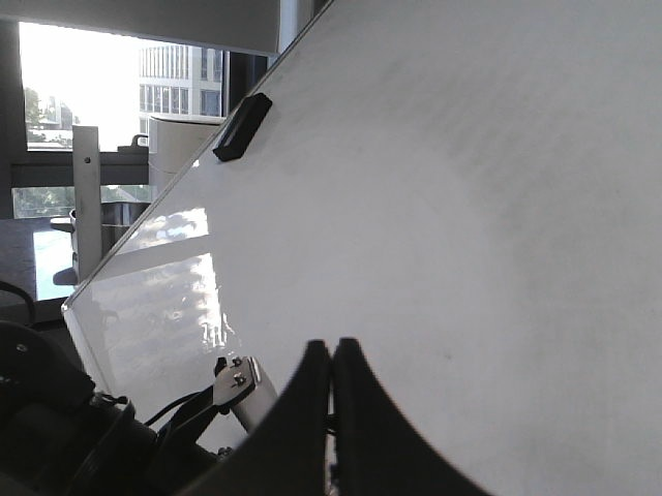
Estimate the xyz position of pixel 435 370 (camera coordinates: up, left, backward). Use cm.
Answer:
(-9.7, -7.3, -36.9)

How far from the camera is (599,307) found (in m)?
0.323

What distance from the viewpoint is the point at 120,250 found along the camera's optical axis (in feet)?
2.760

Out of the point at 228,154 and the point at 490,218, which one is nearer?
the point at 490,218

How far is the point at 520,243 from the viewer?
38.0 centimetres

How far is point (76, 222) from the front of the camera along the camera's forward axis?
0.834 metres

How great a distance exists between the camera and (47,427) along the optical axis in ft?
0.868

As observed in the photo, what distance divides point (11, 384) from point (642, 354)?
13.53 inches

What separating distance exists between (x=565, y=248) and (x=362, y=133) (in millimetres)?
297

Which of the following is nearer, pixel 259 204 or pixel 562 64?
pixel 562 64

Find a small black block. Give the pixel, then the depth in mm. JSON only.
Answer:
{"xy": [243, 126], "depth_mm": 764}

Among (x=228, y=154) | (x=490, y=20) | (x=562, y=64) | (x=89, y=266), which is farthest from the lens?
(x=89, y=266)

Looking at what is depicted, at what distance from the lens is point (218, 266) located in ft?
2.057

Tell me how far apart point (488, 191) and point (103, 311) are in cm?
58.6

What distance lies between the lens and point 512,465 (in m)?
0.307

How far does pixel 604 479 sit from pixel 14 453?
31.2cm

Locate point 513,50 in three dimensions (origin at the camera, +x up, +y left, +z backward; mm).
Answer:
(185, -177, -505)

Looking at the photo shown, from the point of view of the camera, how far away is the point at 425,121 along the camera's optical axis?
0.531 metres
